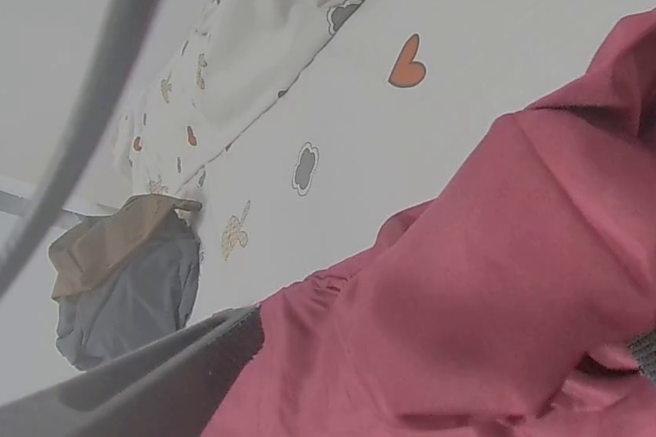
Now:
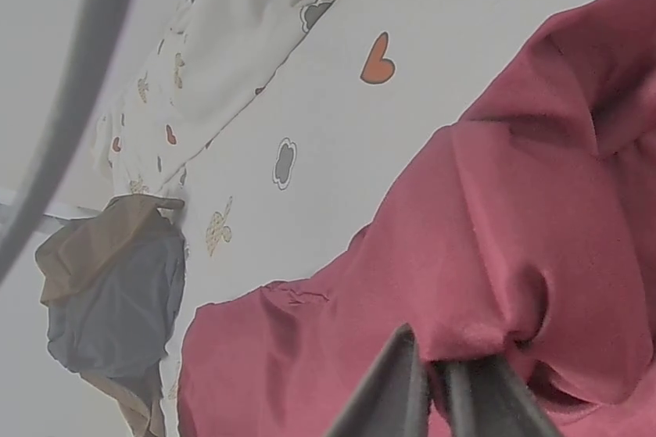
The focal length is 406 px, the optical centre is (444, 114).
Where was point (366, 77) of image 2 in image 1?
[394, 80]
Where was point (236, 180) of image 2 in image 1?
[255, 184]
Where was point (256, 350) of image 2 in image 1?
[271, 357]
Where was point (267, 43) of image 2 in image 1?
[292, 44]
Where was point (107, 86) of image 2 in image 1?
[131, 85]
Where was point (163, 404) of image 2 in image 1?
hidden
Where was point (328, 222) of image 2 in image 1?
[350, 231]
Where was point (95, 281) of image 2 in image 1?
[108, 279]
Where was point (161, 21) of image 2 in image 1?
[187, 22]
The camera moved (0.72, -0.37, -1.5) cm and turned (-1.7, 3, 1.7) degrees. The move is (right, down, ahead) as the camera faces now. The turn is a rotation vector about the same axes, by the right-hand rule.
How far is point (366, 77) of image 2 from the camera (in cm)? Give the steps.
Same point in image 1: (394, 80)
Lens distortion: small
Without the rotation = (394, 80) rotated by (1.7, -3, -1.7) degrees = (371, 69)
Parallax in y = 69 − 77 = -8 px, too small to triangulate
Depth ≈ 29.0 cm
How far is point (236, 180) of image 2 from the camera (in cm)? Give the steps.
Same point in image 1: (255, 184)
Lens distortion: too large to triangulate
Depth ≈ 43.8 cm
